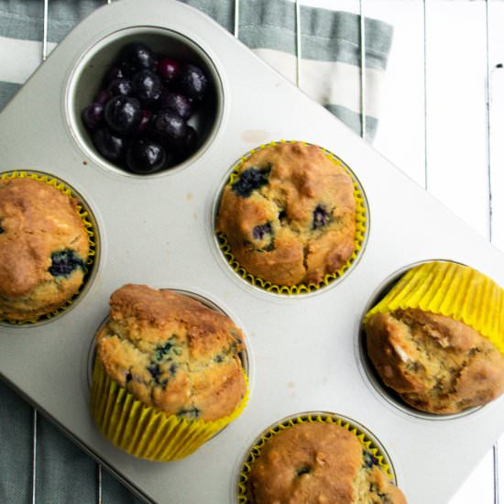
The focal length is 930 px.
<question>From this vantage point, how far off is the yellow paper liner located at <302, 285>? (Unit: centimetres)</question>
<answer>43.6cm</answer>
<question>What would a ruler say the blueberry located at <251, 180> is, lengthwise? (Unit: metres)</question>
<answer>0.020m</answer>
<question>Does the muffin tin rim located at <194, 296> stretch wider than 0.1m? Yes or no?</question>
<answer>No</answer>
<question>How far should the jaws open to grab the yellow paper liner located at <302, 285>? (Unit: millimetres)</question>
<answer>70mm</answer>
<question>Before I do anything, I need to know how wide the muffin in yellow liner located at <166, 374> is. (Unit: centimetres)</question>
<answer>7.2cm</answer>
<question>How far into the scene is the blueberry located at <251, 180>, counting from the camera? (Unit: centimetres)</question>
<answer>43.0cm</answer>
